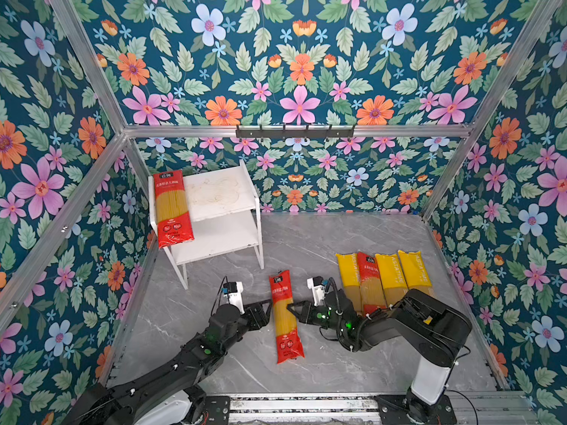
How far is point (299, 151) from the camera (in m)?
1.033
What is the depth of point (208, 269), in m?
1.058
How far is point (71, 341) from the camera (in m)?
0.759
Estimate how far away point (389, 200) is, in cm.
122.4
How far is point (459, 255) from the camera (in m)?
1.056
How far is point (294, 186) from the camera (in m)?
1.164
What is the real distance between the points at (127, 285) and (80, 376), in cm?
32.7
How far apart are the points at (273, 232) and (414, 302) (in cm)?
69.0
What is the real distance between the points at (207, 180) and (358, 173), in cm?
59.9
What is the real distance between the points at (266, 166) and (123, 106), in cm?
51.5
